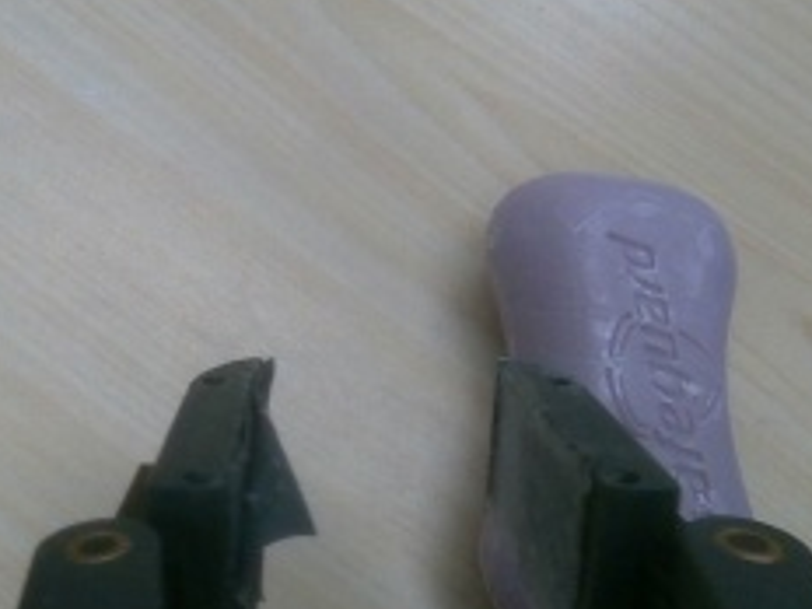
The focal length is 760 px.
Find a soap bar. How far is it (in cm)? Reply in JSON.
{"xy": [607, 246], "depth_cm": 14.8}
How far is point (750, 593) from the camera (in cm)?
6.3
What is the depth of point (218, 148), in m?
0.17
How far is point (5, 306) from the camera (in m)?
0.16
